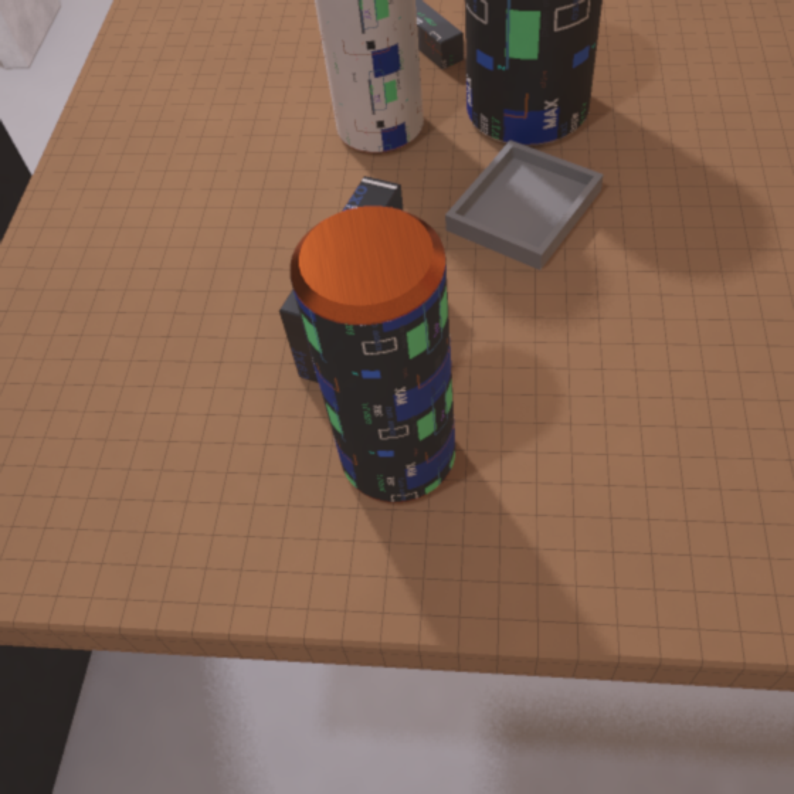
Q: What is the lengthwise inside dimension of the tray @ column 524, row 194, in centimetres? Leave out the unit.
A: 6.2
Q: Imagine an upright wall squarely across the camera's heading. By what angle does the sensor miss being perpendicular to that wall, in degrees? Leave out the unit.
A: 34
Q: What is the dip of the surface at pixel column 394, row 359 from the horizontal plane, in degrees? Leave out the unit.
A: 90
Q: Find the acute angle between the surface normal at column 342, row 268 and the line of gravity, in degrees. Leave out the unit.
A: 0
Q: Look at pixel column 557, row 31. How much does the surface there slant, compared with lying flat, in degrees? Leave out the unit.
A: 90
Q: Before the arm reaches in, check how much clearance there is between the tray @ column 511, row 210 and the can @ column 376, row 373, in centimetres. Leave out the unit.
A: 10.6
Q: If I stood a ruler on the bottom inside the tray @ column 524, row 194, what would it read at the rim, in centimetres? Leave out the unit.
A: 0.8
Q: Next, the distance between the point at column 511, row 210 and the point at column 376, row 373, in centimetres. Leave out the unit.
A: 21.2
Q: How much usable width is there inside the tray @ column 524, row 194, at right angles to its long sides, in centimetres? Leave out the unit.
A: 5.1
